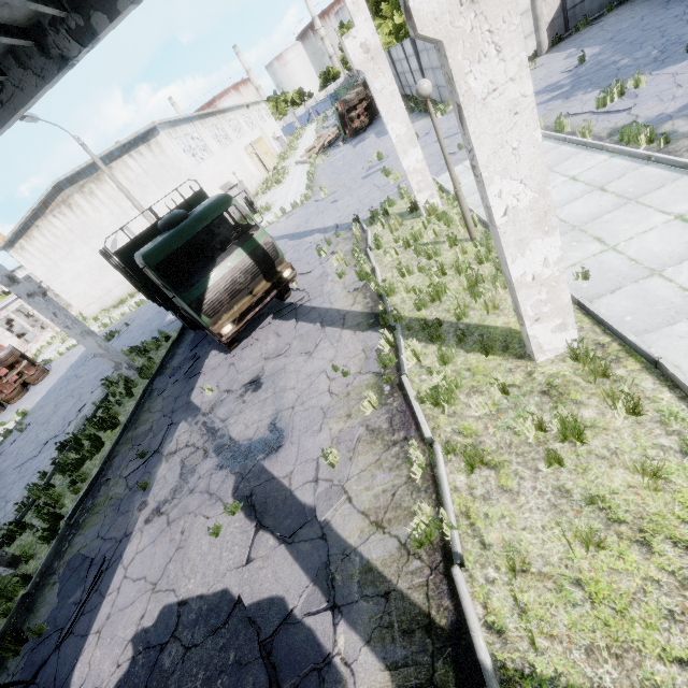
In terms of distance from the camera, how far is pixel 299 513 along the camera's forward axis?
5.27 metres

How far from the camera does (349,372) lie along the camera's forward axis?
22.8 ft

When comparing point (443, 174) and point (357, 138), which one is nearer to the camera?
point (443, 174)

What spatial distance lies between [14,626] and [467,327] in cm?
1061

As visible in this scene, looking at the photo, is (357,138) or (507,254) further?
(357,138)

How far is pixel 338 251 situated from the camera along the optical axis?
1127cm

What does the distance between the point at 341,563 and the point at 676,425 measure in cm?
414

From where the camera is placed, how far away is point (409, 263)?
29.7 feet

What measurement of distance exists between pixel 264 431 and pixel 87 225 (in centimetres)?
2827

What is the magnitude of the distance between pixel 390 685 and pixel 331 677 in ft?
2.23

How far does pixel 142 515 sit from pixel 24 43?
10.7 meters

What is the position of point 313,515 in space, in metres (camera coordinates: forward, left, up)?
(5.13, 0.46, -2.56)

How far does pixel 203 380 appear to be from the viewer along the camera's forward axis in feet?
34.3

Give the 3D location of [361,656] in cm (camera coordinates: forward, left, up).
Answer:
(362, -19, -329)

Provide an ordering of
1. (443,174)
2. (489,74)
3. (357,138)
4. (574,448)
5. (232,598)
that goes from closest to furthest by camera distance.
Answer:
(489,74) → (574,448) → (232,598) → (443,174) → (357,138)

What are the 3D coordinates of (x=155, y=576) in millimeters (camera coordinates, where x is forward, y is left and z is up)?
(5867, 3218, -3970)

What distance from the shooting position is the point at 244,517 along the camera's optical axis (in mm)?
5648

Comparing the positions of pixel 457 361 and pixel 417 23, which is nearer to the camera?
pixel 417 23

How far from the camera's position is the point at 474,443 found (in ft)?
15.3

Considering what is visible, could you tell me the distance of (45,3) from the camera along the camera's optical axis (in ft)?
22.8

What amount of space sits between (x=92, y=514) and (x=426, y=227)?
37.2 feet

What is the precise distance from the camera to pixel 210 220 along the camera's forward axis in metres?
8.79

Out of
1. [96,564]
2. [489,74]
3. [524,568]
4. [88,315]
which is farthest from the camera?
[88,315]
